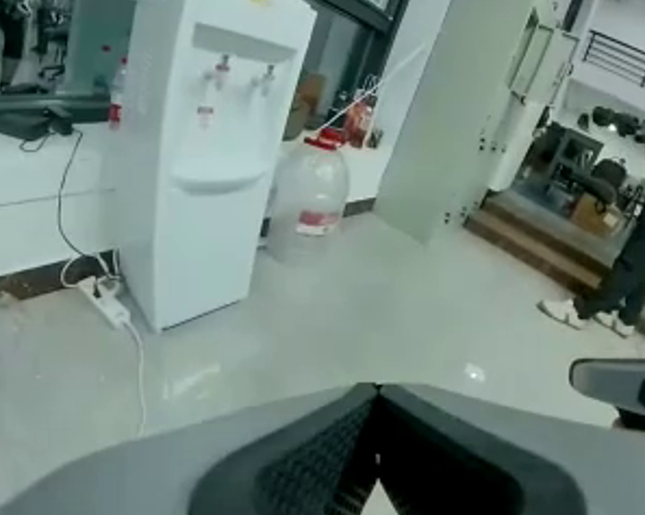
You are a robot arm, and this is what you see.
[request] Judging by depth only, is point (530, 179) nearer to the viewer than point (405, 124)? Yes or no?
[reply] no
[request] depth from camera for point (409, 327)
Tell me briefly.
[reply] I'd estimate 1.14 metres.
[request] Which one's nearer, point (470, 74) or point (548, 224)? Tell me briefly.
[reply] Point (470, 74) is in front.
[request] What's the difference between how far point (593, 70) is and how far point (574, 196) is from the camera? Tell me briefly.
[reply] Just about 2.46 metres.
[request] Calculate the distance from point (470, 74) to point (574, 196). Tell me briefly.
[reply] Just about 1.96 metres.
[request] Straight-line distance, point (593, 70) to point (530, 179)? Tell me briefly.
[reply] Estimated: 4.79 metres.
